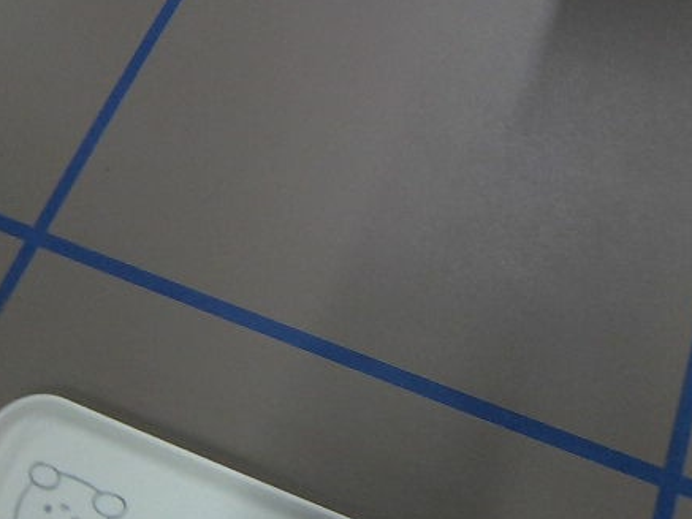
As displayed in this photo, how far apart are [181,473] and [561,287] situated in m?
0.238

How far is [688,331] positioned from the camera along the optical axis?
1.312 ft

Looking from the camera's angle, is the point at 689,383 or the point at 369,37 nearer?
the point at 689,383

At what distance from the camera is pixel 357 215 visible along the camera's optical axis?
44.7 cm

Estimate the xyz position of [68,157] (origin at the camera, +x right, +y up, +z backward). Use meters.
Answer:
(-0.183, 0.068, -0.488)

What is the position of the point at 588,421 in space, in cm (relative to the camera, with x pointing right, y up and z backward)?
(13.1, -8.8, -39.5)

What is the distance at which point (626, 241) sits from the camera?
0.419 m

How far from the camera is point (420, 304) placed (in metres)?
0.426

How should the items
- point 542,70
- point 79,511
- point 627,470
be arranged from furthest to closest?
point 542,70 → point 79,511 → point 627,470

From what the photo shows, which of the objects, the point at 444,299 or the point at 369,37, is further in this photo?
the point at 369,37

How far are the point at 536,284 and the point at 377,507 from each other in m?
0.152

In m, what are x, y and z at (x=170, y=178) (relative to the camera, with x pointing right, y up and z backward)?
(-0.113, 0.053, -0.473)

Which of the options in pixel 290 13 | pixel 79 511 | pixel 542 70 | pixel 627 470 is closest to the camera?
pixel 627 470

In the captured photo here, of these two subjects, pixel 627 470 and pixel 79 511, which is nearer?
pixel 627 470

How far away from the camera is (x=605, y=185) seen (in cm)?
43.0

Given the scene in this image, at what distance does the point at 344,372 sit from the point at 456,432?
7.1cm

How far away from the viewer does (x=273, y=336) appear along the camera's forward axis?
433 mm

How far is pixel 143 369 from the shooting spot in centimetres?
44.0

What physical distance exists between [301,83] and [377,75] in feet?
0.166

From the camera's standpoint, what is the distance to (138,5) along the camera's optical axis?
1.689ft

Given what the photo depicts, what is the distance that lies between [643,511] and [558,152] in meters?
0.206

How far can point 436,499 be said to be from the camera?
396 millimetres

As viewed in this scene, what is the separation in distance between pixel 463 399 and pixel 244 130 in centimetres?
21.9
